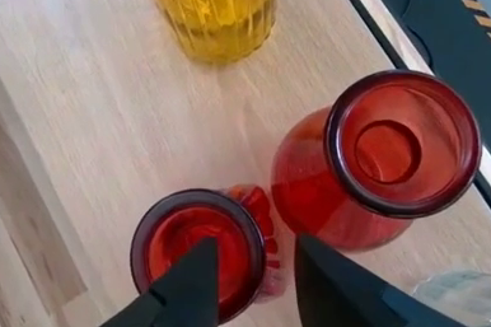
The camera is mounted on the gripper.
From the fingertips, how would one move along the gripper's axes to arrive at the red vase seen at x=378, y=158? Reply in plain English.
You'd move 3.9cm right, 1.8cm up and 2.7cm forward.

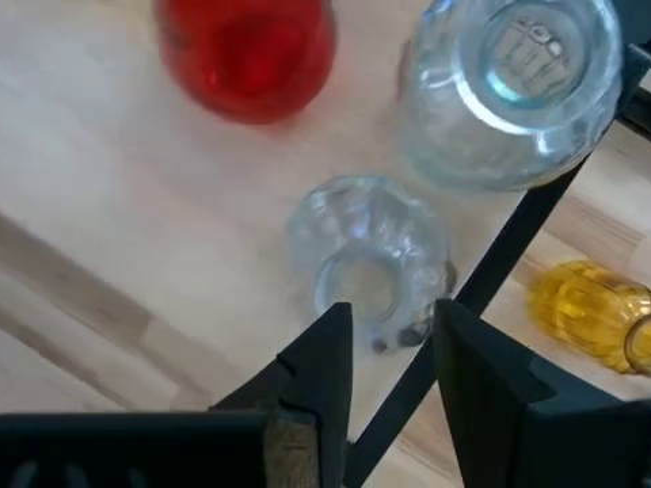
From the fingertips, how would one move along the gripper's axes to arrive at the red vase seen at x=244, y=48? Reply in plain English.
You'd move 4.8cm left, 6.7cm up and 7.2cm forward.

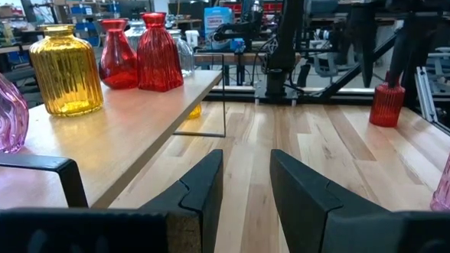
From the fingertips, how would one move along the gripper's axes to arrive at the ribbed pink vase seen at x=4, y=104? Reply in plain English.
You'd move 18.3cm left, 0.0cm up and 8.4cm forward.

